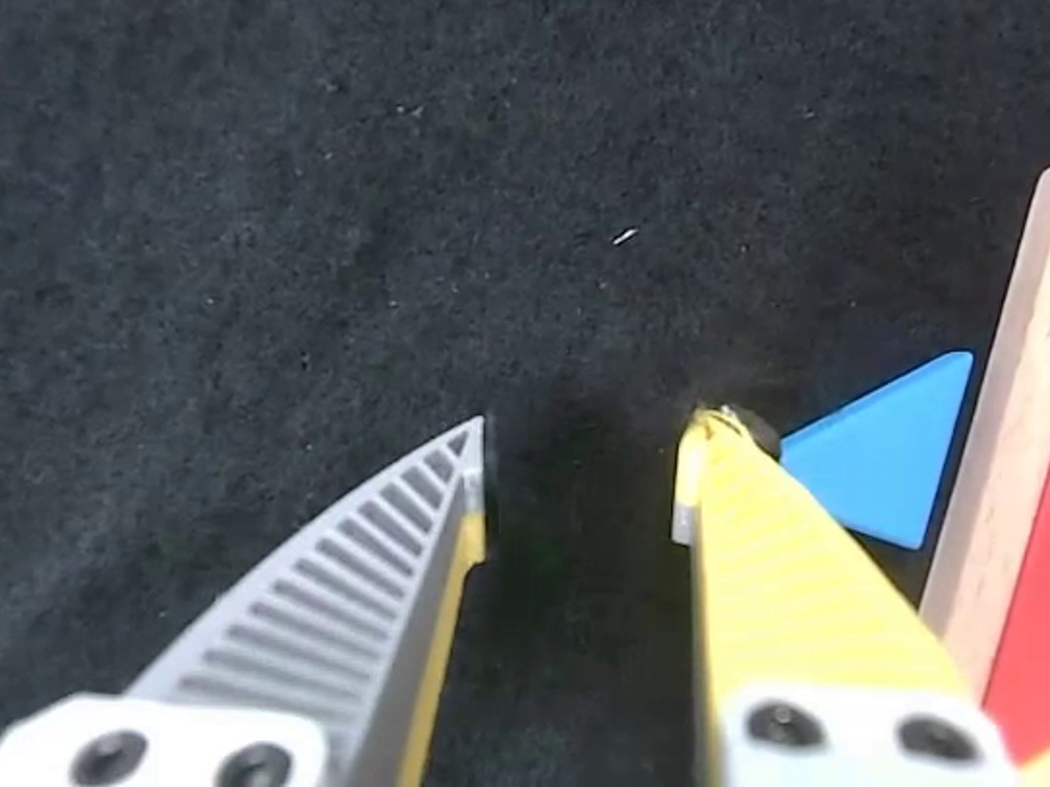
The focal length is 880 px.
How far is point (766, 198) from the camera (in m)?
0.149
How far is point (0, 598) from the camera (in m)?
0.134
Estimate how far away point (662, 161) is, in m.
0.148
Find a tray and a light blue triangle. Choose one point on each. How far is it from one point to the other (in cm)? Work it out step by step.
Tray: at (1004, 422), depth ≈ 14.5 cm
Light blue triangle: at (880, 437), depth ≈ 14.3 cm
Offset in the image plane ≈ 2.1 cm
Depth offset = 14.5 - 14.3 = 0.2 cm
Straight-line distance = √(offset in the image plane² + depth offset²) = √(2.1² + 0.2²) = 2.1 cm
